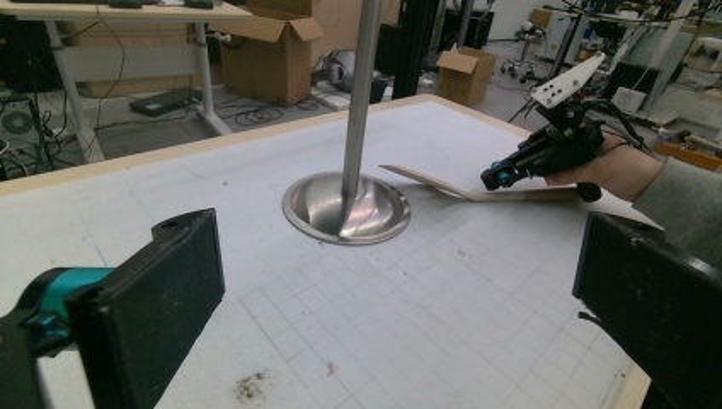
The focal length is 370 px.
depth at the spatula @ column 441, row 184: 0.47 m
depth at the spot at column 309, row 305: 0.31 m
depth at the spot at column 651, row 128: 2.89 m
depth at the spot at column 269, row 80: 2.31 m
depth at the spot at column 28, row 154: 1.37 m
depth at the spot at column 269, row 113: 2.25 m
estimated depth of the spot at column 639, row 126: 2.93 m
